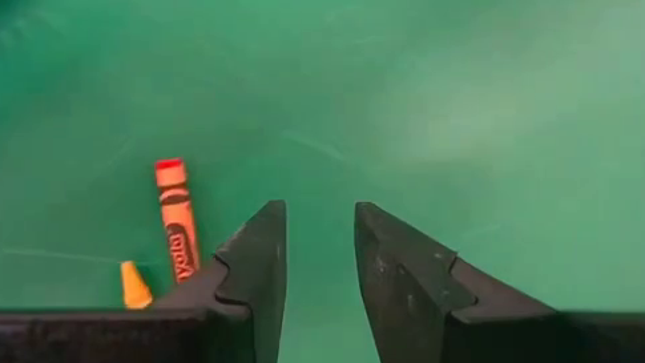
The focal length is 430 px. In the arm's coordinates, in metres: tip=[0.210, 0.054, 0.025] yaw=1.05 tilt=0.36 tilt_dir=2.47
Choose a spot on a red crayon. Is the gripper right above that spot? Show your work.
Red crayon: pixel (173, 221)
Where the gripper would land: (307, 202)
Gap right in the picture ≈ -0.043 m
Gap up in the picture ≈ -0.005 m
Picture right, in the arm's axes = (cos(yaw), sin(yaw)) = (cos(1.05), sin(1.05)) = (0.498, 0.867)
Picture up, in the arm's axes = (-sin(yaw), cos(yaw)) = (-0.867, 0.498)
Move = gap right × picture right + gap up × picture up = -0.043 × (0.498, 0.867) + (-0.005) × (-0.867, 0.498) = (-0.017, -0.040) m
Target = tip + move = (0.210, 0.054) + (-0.017, -0.040) = (0.193, 0.014) m
Distance to move = √((-0.017)² + (-0.040)²) = 0.043 m
Lined up (within 0.02 m)? 0.043 ≥ 0.02, so no
